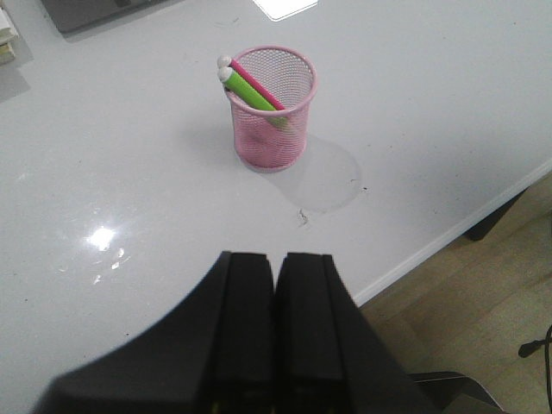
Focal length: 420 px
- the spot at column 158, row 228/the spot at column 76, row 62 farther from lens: spot at column 76, row 62
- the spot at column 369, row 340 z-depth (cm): 8.1
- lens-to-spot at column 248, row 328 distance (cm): 8.3
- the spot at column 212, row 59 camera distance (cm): 54.8
